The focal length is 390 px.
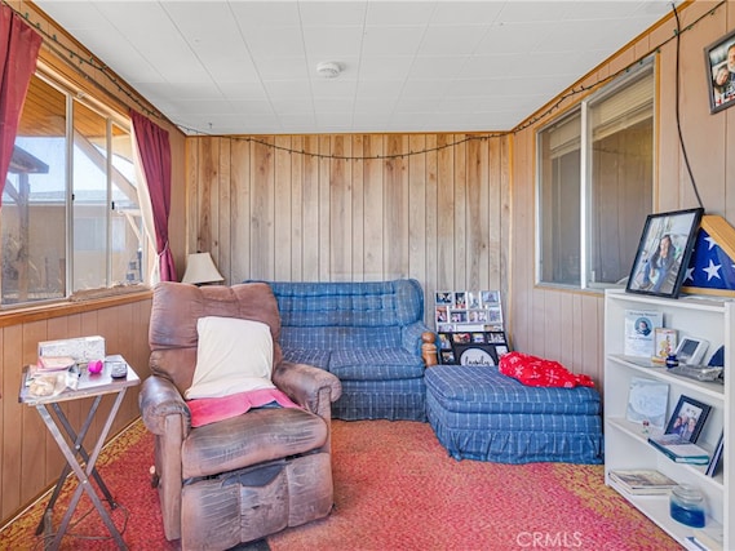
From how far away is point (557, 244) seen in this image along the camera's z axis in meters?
3.07

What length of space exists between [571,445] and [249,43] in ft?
9.70

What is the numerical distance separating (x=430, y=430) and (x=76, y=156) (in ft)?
9.24

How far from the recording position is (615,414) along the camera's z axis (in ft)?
6.78

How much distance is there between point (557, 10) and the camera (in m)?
1.93

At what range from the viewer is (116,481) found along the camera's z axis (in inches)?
80.7

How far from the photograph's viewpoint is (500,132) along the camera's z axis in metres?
3.75

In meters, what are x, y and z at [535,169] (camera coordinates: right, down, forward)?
(1.43, -0.90, 3.34)

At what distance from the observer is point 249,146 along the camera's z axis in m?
3.76

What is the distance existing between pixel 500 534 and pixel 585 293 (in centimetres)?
162

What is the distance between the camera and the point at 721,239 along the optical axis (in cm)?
161

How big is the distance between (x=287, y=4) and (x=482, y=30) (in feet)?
3.34

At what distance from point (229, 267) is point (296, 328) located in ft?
3.17

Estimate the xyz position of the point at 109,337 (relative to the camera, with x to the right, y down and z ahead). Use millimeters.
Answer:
(-1643, 394, 2483)

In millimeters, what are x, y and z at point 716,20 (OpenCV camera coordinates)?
(1528, -1121, 1718)

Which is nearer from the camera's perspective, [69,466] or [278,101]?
[69,466]

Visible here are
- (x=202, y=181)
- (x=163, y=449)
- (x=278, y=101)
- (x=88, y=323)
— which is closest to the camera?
(x=163, y=449)

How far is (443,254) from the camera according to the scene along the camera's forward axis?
12.4 feet

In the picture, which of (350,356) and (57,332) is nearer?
(57,332)

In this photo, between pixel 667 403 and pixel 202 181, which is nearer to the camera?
pixel 667 403

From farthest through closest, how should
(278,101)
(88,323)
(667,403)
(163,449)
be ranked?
(278,101) > (88,323) > (667,403) > (163,449)

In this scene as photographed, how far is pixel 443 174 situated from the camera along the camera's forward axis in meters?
3.78

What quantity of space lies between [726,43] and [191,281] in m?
3.62
